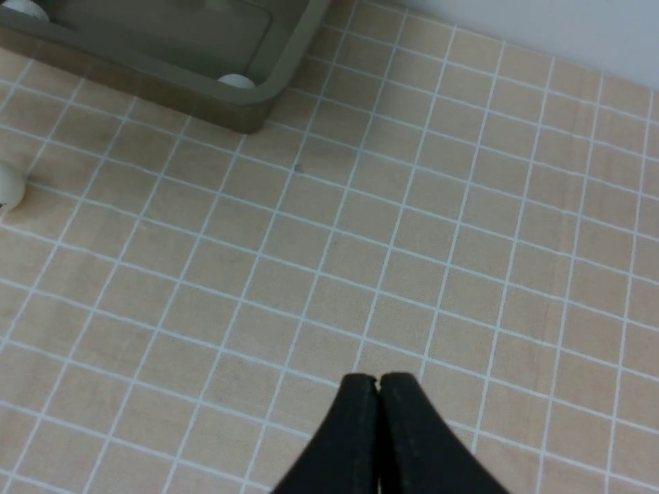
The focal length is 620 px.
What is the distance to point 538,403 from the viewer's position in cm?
44.9

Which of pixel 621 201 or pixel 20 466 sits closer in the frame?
pixel 20 466

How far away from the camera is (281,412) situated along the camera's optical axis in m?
0.437

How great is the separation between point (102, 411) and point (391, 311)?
0.215 metres

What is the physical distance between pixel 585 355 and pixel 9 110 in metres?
0.498

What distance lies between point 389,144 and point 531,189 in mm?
127

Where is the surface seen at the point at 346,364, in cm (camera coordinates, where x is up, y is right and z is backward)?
(-8.6, 1.2, -45.3)

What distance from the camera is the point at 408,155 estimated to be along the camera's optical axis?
1.735 feet

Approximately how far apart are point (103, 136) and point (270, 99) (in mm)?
164

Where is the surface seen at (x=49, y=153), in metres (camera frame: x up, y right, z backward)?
(0.074, -0.222, -0.509)

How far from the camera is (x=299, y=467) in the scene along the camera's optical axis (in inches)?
3.25

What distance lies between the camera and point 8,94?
52.9 cm

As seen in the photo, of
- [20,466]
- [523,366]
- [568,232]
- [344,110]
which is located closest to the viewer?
[20,466]

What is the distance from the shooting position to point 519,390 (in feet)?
1.483

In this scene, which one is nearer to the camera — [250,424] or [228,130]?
[250,424]

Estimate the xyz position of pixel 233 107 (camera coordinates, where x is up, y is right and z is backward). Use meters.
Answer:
(0.097, -0.067, -0.437)

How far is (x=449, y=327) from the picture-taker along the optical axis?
0.469 meters

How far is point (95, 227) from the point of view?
486 millimetres

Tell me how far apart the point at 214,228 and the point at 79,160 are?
0.403 feet

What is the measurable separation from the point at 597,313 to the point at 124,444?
361 mm

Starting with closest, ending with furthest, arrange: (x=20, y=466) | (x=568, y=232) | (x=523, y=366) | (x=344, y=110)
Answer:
(x=20, y=466) < (x=523, y=366) < (x=568, y=232) < (x=344, y=110)

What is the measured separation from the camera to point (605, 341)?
0.472 metres

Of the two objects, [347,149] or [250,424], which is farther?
[347,149]
